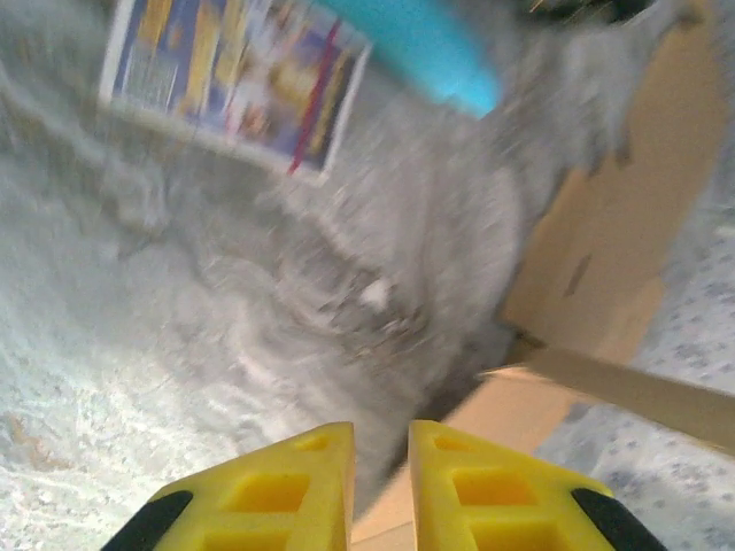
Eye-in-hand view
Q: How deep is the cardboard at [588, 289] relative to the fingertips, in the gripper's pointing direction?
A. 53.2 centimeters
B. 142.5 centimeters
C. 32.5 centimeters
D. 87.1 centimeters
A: C.
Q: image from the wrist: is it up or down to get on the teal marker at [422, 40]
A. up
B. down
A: A.
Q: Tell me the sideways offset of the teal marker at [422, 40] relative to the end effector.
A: 1.8 centimeters to the right.
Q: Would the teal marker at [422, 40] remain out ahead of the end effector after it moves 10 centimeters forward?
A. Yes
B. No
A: A.
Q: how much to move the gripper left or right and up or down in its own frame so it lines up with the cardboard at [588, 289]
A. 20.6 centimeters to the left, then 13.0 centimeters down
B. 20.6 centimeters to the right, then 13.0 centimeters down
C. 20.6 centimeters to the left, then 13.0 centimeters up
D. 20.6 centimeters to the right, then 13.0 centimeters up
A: B.
